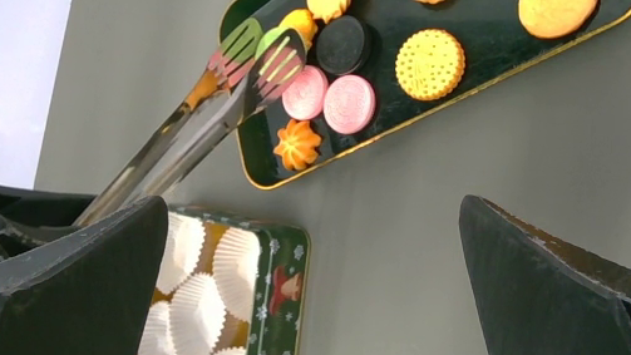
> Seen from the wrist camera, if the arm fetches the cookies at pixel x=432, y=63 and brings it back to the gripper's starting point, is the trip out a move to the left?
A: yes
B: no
B
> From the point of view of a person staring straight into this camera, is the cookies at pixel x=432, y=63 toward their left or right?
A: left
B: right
A
